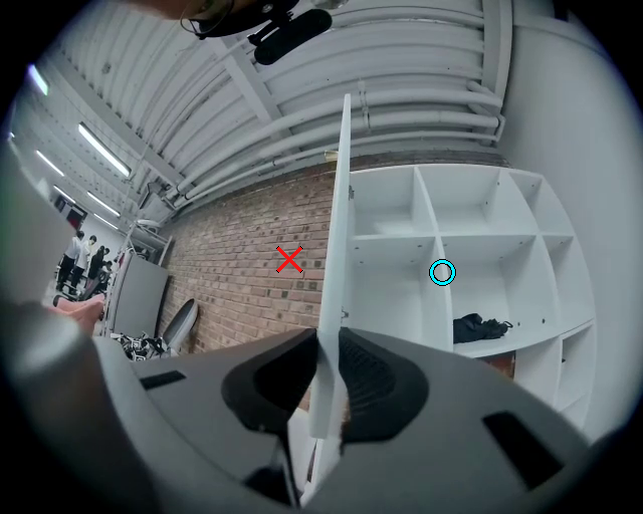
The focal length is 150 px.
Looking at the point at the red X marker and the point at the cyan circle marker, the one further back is the point at the red X marker.
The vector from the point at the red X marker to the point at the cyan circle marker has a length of 75 cm.
